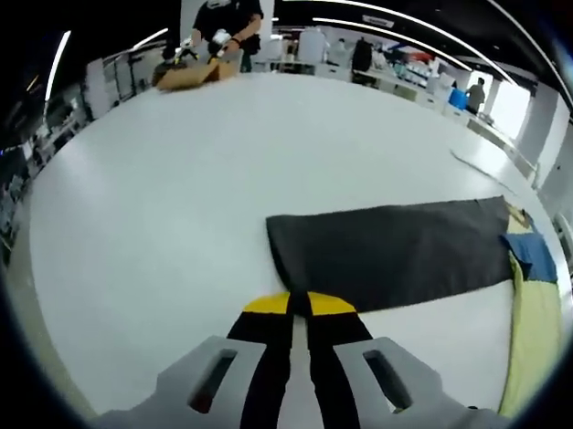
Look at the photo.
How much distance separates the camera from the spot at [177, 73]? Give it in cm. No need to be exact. 60
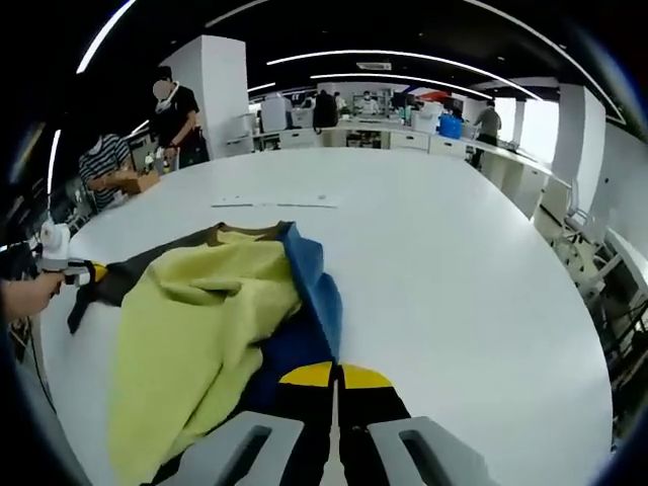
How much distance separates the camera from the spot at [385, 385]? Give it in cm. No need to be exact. 8
